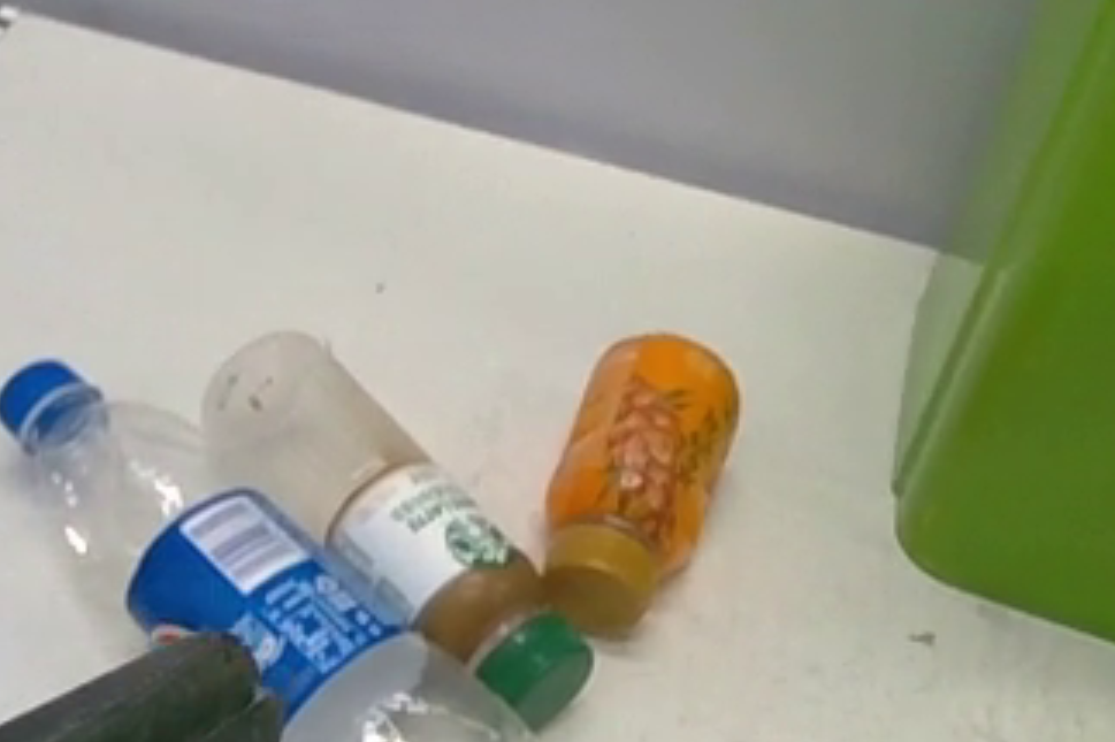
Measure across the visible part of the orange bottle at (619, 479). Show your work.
Actual span ≈ 5.8 cm
Endpoints: (559, 459), (706, 509)
Apparent span = √((706 - 559)² + (509 - 459)²) = 155 px
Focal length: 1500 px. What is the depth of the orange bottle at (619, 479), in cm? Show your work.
Distance from the camera = focal length × actual span / apparent span = 1500 × 5.8 / 155 = 56.1 cm
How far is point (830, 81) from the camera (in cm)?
74.9
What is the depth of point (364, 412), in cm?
53.7
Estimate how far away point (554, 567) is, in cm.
52.9
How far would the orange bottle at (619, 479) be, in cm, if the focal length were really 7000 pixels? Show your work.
Distance from the camera = focal length × actual span / apparent span = 7000 × 5.8 / 155 = 261.9 cm
